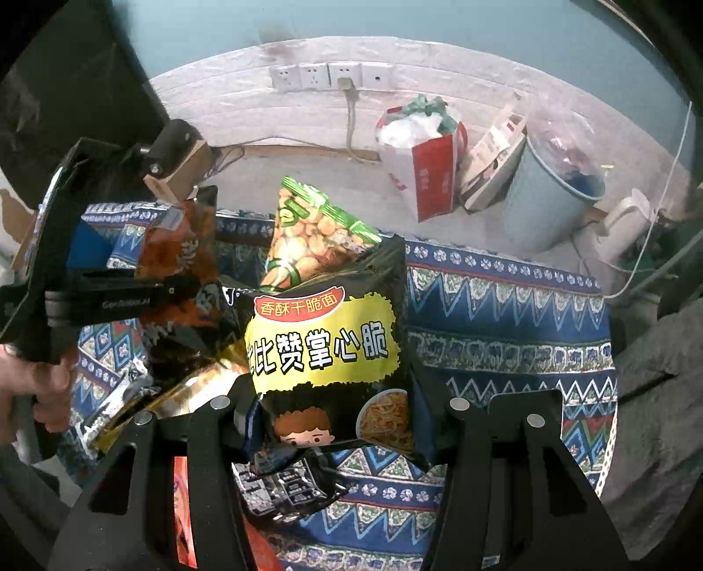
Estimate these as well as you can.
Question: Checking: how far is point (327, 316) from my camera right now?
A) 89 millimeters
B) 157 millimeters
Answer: A

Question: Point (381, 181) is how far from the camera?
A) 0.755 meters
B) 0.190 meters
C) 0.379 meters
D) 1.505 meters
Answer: A

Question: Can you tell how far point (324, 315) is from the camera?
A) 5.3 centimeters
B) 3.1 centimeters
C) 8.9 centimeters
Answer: C

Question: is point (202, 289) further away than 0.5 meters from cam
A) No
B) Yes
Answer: A

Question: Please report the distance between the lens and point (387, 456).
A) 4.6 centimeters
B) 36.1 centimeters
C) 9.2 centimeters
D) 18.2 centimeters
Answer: D

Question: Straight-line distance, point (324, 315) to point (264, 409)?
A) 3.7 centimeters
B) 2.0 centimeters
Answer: A

